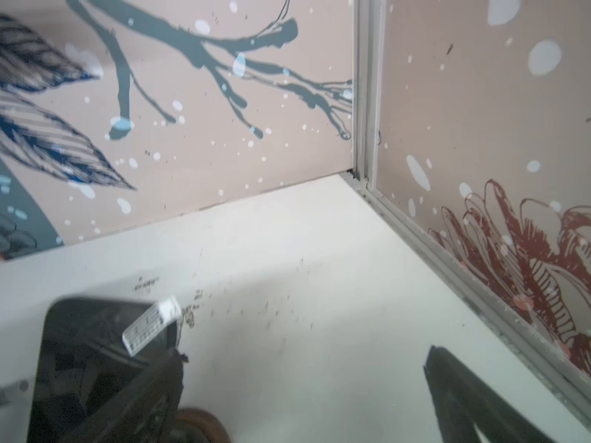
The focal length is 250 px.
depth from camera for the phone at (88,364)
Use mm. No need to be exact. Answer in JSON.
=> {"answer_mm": 125}
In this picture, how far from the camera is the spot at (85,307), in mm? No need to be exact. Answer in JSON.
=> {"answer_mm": 130}
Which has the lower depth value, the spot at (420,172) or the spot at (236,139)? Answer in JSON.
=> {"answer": "spot at (420,172)"}
